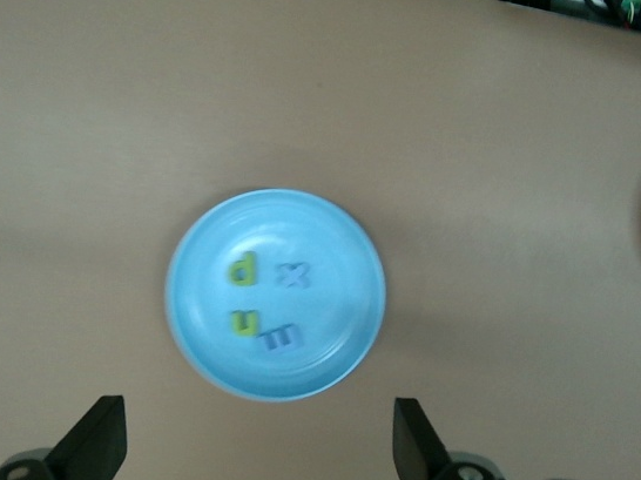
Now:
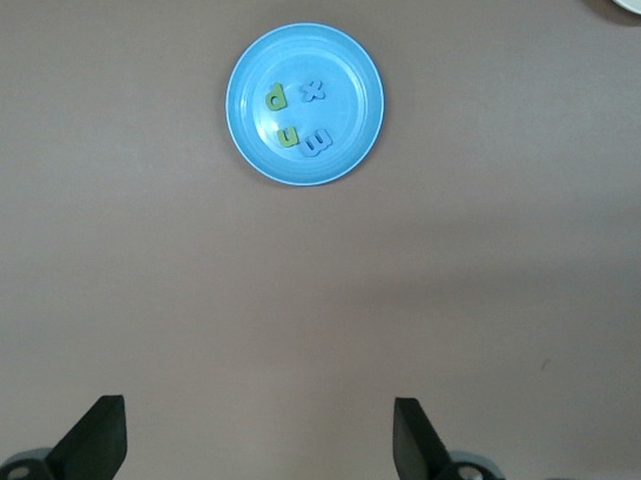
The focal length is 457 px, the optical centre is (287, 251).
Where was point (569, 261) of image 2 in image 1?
out of view
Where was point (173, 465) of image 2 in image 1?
out of view
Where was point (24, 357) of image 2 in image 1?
out of view
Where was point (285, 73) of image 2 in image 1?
[263, 243]
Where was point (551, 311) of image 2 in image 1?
out of view
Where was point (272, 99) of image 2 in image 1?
[239, 270]
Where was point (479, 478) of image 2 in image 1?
on the gripper
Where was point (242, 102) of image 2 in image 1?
[196, 268]
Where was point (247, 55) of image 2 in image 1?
[217, 213]
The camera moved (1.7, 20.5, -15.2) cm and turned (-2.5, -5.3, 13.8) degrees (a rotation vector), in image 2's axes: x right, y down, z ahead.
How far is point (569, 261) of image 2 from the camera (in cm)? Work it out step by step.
Match in image 1: out of view, so can't triangulate
Estimated depth ≈ 61.8 cm
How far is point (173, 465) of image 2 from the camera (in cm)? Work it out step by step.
Match in image 1: out of view, so can't triangulate
Estimated depth ≈ 69.1 cm
